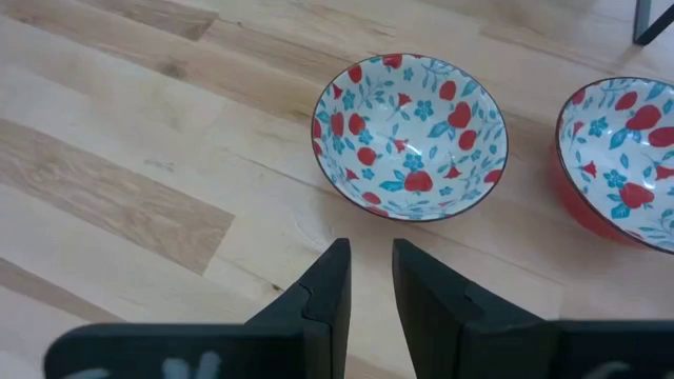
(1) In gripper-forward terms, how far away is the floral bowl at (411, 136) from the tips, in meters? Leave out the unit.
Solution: 0.160
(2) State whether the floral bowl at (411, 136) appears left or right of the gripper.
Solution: right
